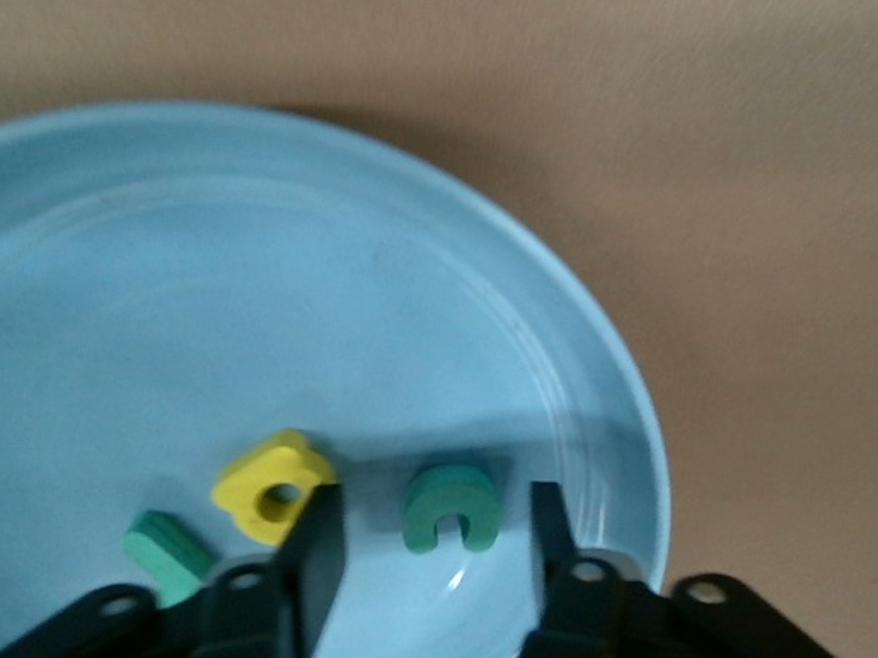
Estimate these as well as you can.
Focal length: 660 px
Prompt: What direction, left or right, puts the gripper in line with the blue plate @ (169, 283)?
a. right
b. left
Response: b

